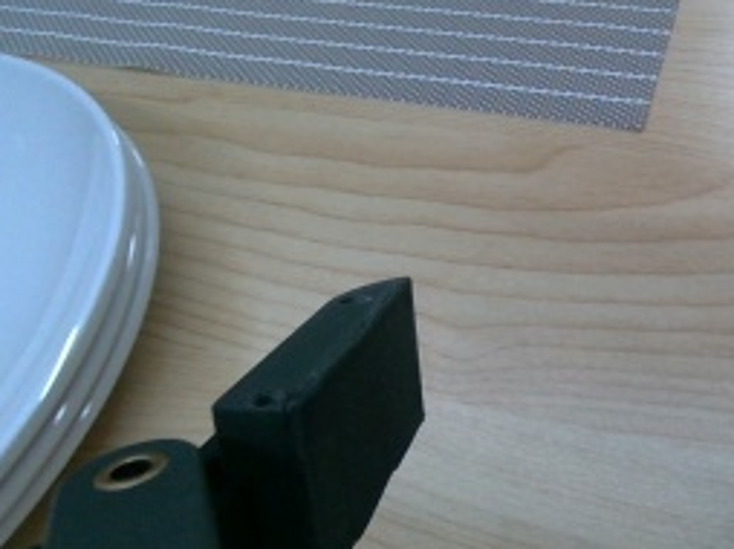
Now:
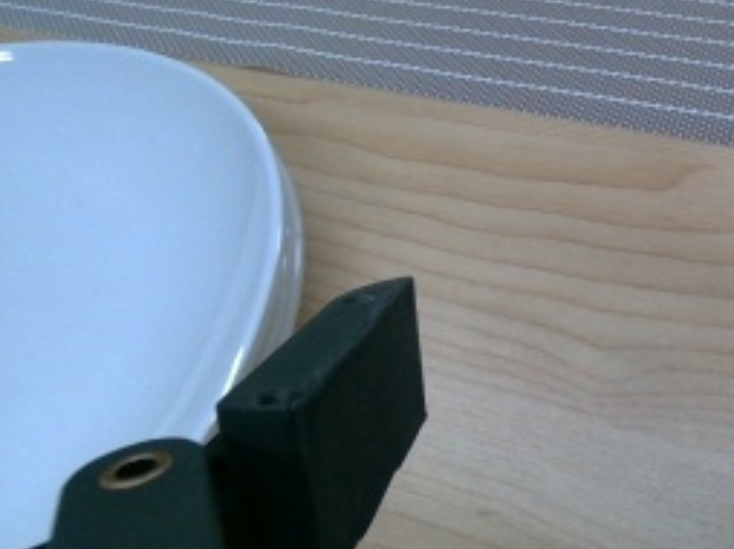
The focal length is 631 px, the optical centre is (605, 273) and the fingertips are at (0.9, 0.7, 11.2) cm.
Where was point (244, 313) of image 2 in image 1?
[71, 308]
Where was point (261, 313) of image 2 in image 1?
[91, 309]
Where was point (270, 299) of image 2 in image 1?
[102, 294]
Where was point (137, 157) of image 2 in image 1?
out of view
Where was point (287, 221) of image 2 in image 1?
[133, 216]
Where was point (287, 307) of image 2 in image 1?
[131, 303]
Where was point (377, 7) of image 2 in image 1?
[264, 4]
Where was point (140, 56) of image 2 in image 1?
out of view
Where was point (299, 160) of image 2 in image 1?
[172, 158]
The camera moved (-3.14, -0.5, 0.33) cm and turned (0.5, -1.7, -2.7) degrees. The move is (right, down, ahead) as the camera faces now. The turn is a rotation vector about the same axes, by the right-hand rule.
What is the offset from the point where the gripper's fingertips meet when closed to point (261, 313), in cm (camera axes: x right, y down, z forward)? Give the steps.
Match in image 1: (91, 309)
Lens distortion: small
With the camera's turn undone = (91, 309) rotated by (-0.5, 1.7, 2.7) degrees = (120, 290)
Parallax in x = 120 − 261 = -141 px
Pixels from centre = 120 − 605 = -485 px
Depth = (focal length × move right − pixels from centre × move ahead) ÷ parallax = (631 × (-3.14) − (-485) × 0.33) ÷ (-141) = (-1981.34 − (-160.05)) ÷ (-141) = -1821.29 ÷ (-141) = 12.9 cm
Right of the camera = (x − centre x) × depth ÷ focal length = (261 − 605) × 12.9 ÷ 631 = -7.0 cm
Down from the camera = (y − centre y) × depth ÷ focal length = (313 − 273) × 12.9 ÷ 631 = 0.8 cm
From the fingertips = (right, down, depth) − fingertips = (-7.0, 0.8, 12.9) − (0.9, 0.7, 11.2) = (-7.9, 0.1, 1.7) cm
Between the fingers? no
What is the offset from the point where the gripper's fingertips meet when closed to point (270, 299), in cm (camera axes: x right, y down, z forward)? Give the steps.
Match in image 1: (102, 294)
Lens distortion: small
With the camera's turn undone = (102, 294) rotated by (-0.5, 1.7, 2.7) degrees = (131, 276)
Parallax in x = 131 − 270 = -139 px
Pixels from centre = 131 − 605 = -474 px
Depth = (focal length × move right − pixels from centre × move ahead) ÷ parallax = (631 × (-3.14) − (-474) × 0.33) ÷ (-139) = (-1981.34 − (-156.42)) ÷ (-139) = -1824.92 ÷ (-139) = 13.1 cm
Right of the camera = (x − centre x) × depth ÷ focal length = (270 − 605) × 13.1 ÷ 631 = -7.0 cm
Down from the camera = (y − centre y) × depth ÷ focal length = (299 − 273) × 13.1 ÷ 631 = 0.5 cm
From the fingertips = (right, down, depth) − fingertips = (-7.0, 0.5, 13.1) − (0.9, 0.7, 11.2) = (-7.9, -0.2, 1.9) cm
Between the fingers? no
